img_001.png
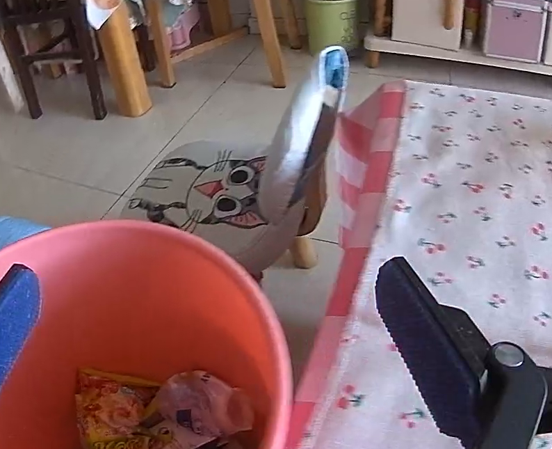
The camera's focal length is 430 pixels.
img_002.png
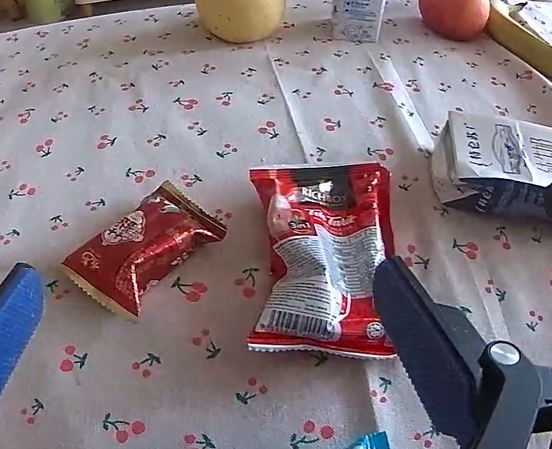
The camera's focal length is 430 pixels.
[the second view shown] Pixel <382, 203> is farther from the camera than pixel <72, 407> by 6 cm.
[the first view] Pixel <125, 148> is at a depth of 121 cm.
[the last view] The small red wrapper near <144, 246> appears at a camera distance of 19 cm.
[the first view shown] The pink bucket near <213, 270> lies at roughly 22 cm from the camera.
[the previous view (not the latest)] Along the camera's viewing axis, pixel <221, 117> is 128 cm out.
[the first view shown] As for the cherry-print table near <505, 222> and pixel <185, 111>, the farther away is pixel <185, 111>.
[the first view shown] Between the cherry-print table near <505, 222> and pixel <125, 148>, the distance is 114 cm.
